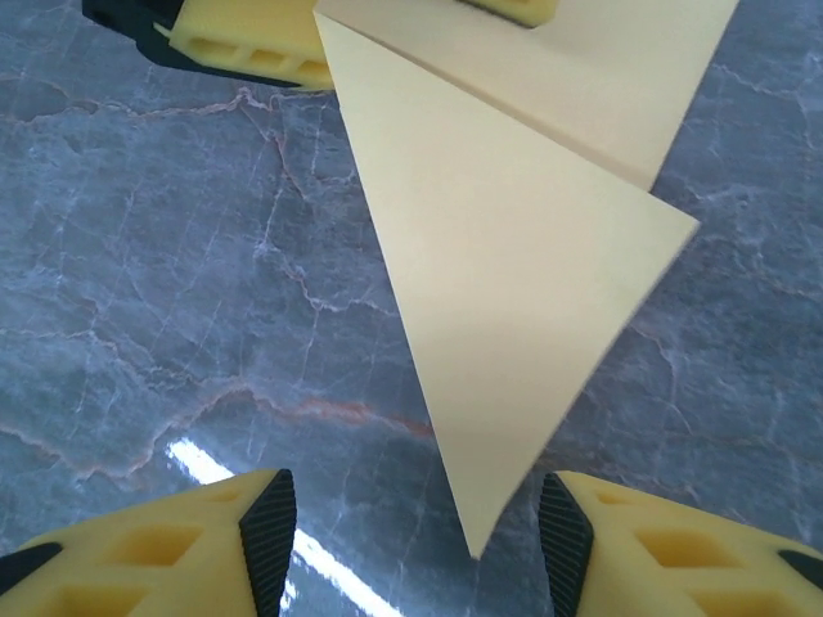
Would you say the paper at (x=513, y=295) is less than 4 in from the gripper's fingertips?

Yes

